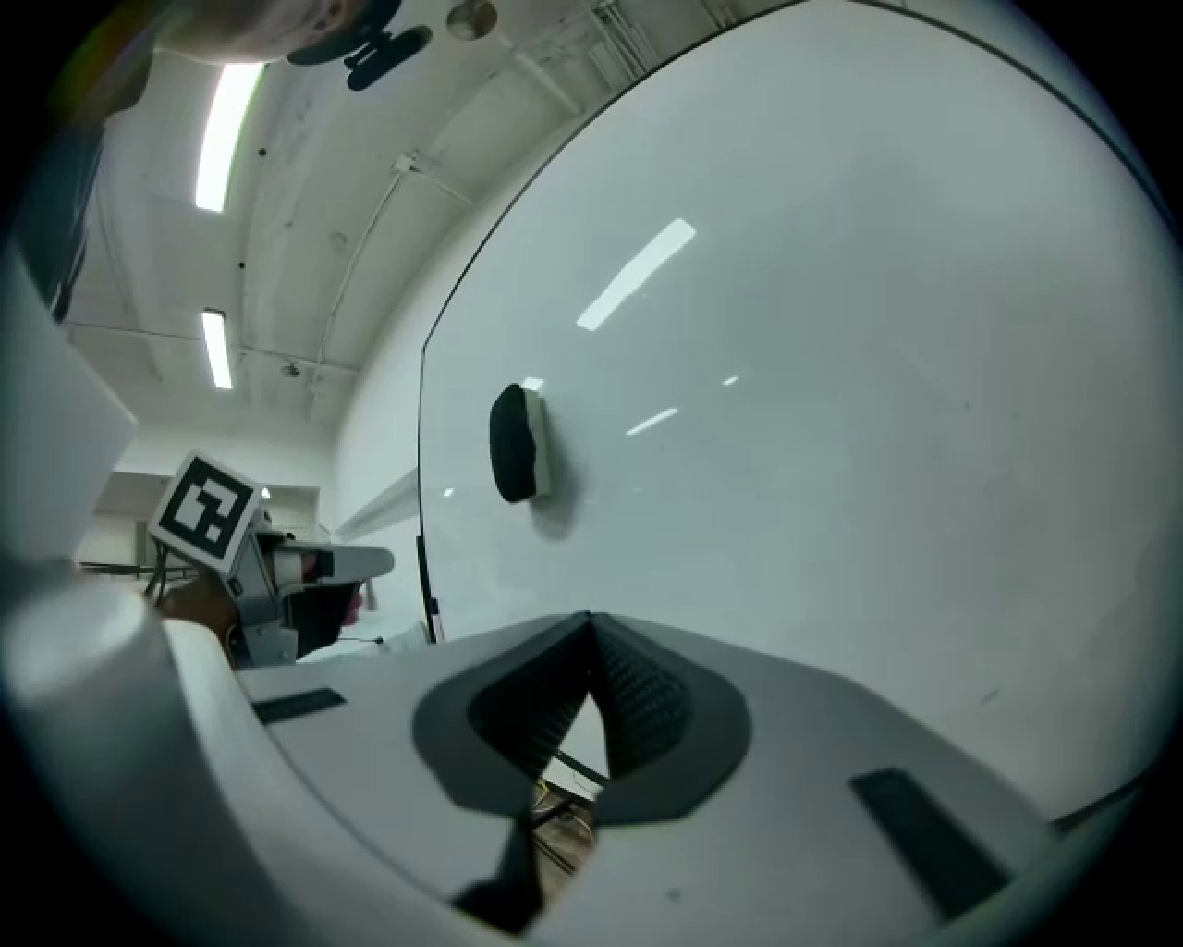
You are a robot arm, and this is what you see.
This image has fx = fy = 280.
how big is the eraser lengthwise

111 mm

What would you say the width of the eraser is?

53 mm

